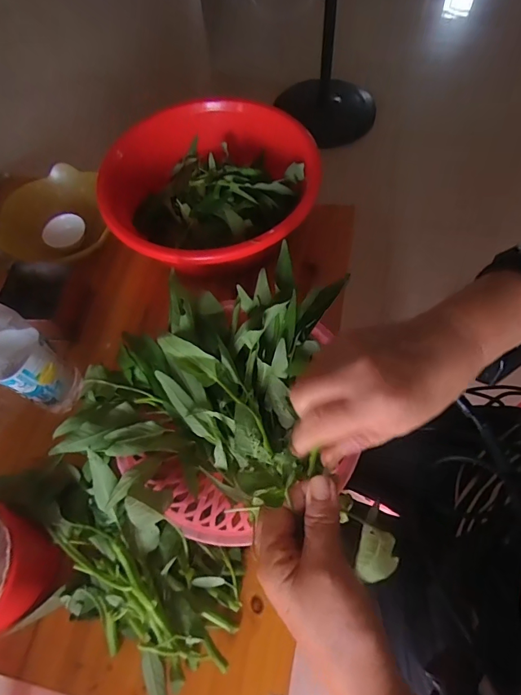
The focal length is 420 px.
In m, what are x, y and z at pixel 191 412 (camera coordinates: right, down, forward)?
(-0.072, 0.068, 0.437)

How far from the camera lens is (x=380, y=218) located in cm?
196.0

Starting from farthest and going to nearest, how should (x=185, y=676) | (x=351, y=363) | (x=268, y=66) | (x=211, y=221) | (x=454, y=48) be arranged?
1. (x=454, y=48)
2. (x=268, y=66)
3. (x=211, y=221)
4. (x=185, y=676)
5. (x=351, y=363)

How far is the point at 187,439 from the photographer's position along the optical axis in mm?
447

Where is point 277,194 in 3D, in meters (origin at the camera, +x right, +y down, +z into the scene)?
(0.024, -0.217, 0.591)

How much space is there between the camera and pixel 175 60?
5.039 ft

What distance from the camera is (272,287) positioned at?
0.475 m

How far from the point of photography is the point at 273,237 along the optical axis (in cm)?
51.2

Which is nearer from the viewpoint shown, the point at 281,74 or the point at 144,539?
the point at 144,539

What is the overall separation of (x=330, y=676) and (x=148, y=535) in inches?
9.18

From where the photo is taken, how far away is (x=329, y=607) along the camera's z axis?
247 millimetres

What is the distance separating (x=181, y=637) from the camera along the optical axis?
1.262ft

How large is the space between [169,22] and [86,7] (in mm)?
282

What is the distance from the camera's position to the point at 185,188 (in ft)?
2.059

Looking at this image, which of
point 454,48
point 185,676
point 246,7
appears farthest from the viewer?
point 454,48

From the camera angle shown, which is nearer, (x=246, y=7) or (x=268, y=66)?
(x=246, y=7)

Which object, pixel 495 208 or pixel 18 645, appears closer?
pixel 18 645

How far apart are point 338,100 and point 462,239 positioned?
2.973ft

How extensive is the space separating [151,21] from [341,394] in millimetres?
1633

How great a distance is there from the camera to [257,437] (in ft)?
0.921

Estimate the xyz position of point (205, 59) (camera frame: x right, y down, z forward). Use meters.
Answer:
(-0.211, -1.102, 1.595)

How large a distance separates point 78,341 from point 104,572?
0.300 m

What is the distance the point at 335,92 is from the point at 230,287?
1.383m
